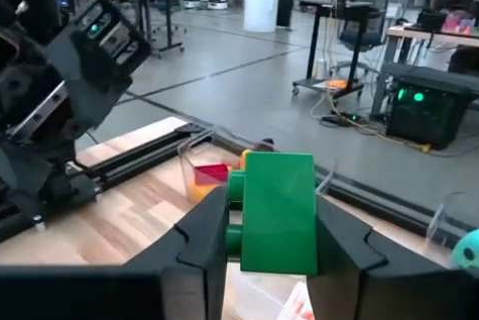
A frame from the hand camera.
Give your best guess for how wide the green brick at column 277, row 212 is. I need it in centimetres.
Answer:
1.9 centimetres
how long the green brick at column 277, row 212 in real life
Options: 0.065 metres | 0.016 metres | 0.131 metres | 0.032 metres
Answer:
0.032 metres
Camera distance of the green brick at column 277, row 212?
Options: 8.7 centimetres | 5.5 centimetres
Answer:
8.7 centimetres
